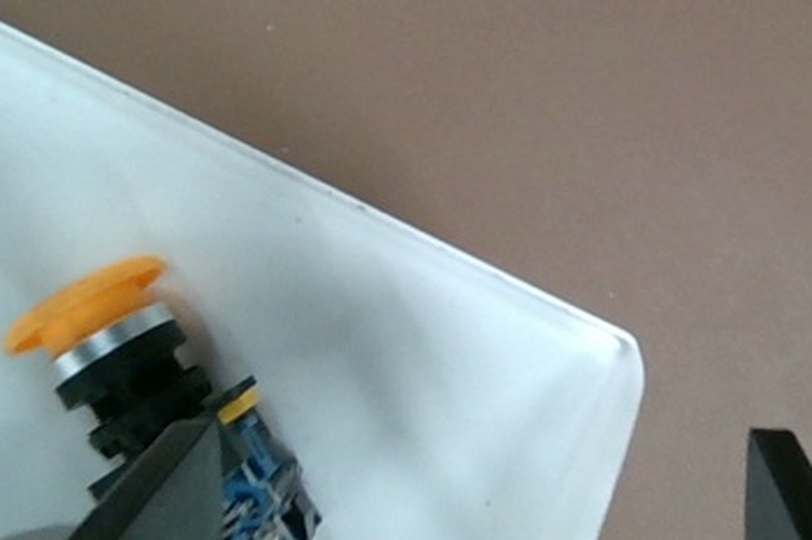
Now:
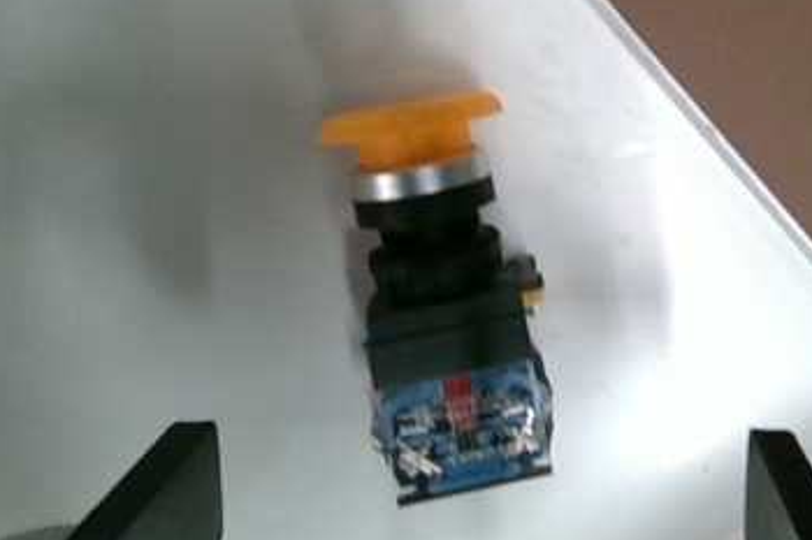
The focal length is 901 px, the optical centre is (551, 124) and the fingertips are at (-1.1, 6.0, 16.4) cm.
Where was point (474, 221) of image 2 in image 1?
[172, 363]
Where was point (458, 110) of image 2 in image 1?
[111, 279]
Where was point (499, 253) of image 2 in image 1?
[207, 381]
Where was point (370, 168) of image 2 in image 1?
[55, 354]
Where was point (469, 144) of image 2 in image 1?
[143, 301]
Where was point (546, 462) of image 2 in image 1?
out of view
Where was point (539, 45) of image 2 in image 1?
[202, 195]
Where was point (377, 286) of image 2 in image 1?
[99, 455]
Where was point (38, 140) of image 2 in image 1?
out of view
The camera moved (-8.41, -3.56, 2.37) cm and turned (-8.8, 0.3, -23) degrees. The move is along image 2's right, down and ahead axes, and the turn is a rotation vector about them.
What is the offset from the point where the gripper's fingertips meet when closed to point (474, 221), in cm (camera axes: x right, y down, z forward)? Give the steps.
Match in image 1: (172, 363)
Lens distortion: small
With the camera's turn undone = (172, 363) rotated by (8.8, -0.3, 23) degrees = (137, 60)
Disparity in x = 137 - 474 = -337 px
Pixels from centre = 137 - 551 = -414 px
Depth = (focal length × move right - pixels from centre × move ahead) / disparity = (901 × (-8.41) - (-414) × 2.37) / (-337) = (-7577.41 - (-981.18)) / (-337) = -6596.23 / (-337) = 19.6 cm
Right of the camera = (x - centre x) × depth / focal length = (474 - 551) × 19.6 / 901 = -1.7 cm
Down from the camera = (y - centre y) × depth / focal length = (221 - 124) × 19.6 / 901 = 2.1 cm
From the fingertips = (right, down, depth) - fingertips = (-1.7, 2.1, 19.6) - (-1.1, 6.0, 16.4) = (-0.6, -3.9, 3.2) cm
Between the fingers? no
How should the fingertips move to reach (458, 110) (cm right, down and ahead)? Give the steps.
Match in image 1: (111, 279)
Lens distortion: small
With the camera's turn undone = (111, 279) rotated by (8.8, -0.3, 23) degrees = (107, -42)
Disparity in x = 107 - 458 = -351 px
Pixels from centre = 107 - 551 = -444 px
Depth = (focal length × move right - pixels from centre × move ahead) / disparity = (901 × (-8.41) - (-444) × 2.37) / (-351) = (-7577.41 - (-1052.28)) / (-351) = -6525.13 / (-351) = 18.6 cm
Right of the camera = (x - centre x) × depth / focal length = (458 - 551) × 18.6 / 901 = -1.9 cm
Down from the camera = (y - centre y) × depth / focal length = (110 - 124) × 18.6 / 901 = -0.3 cm
From the fingertips = (right, down, depth) - fingertips = (-1.9, -0.3, 18.6) - (-1.1, 6.0, 16.4) = (-0.8, -6.3, 2.2) cm
Between the fingers? no
